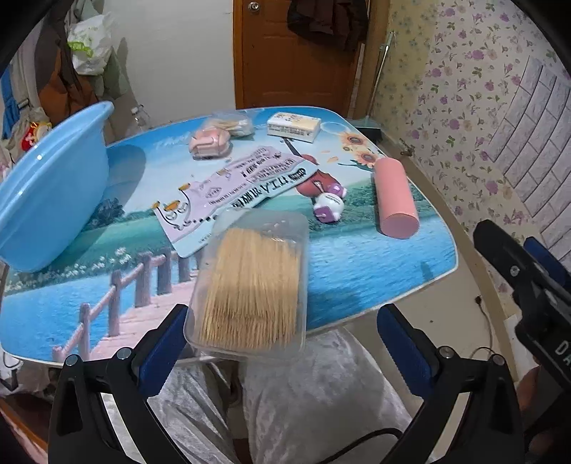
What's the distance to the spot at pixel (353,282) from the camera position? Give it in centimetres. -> 14.7
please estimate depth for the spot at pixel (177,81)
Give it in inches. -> 41.6
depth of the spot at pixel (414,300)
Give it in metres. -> 0.711
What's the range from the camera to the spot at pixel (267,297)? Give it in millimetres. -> 124
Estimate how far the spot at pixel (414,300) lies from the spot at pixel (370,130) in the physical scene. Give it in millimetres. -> 1102
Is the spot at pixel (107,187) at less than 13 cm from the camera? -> nope
